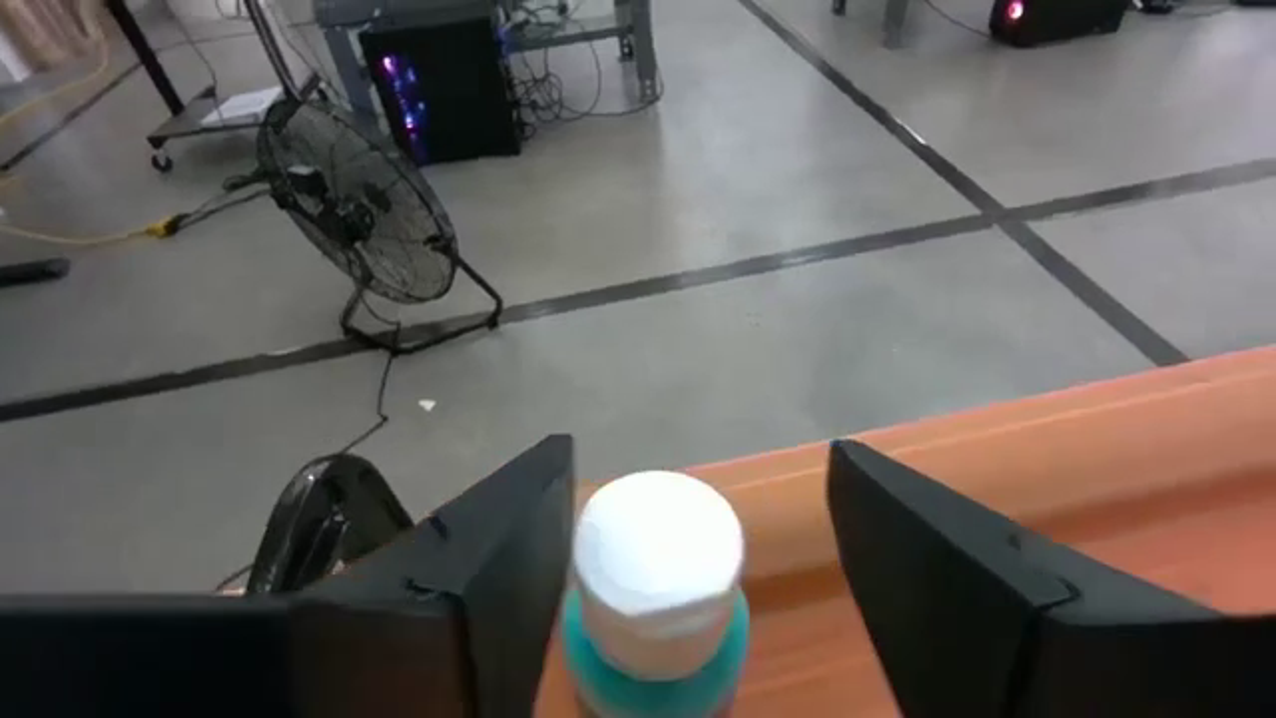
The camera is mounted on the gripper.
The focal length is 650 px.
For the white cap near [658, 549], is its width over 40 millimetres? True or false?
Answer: False.
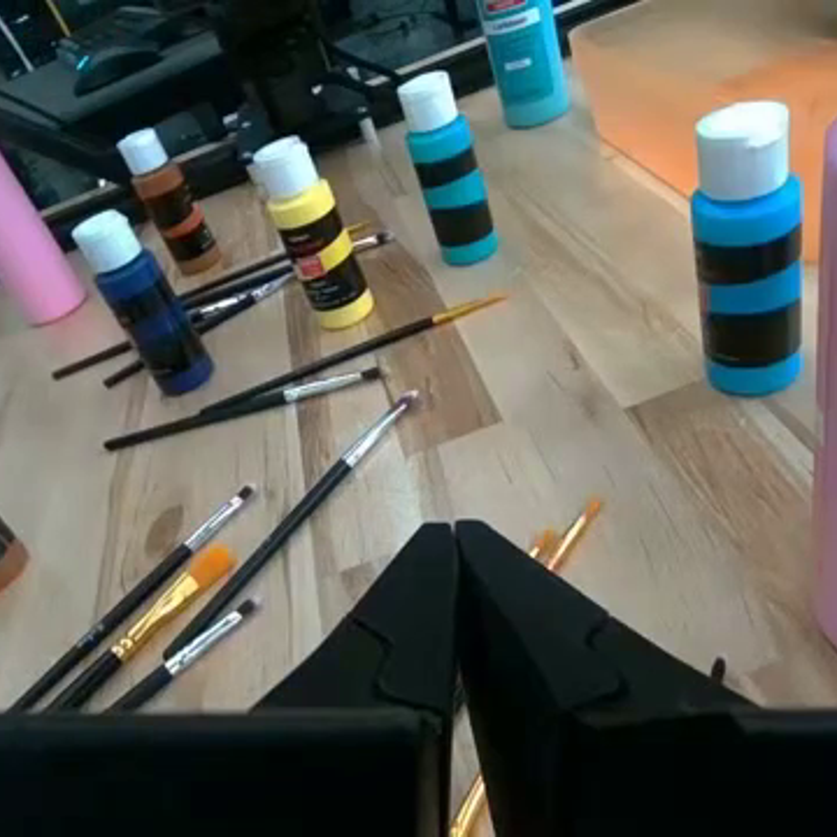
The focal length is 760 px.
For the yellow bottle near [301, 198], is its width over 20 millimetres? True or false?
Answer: True.
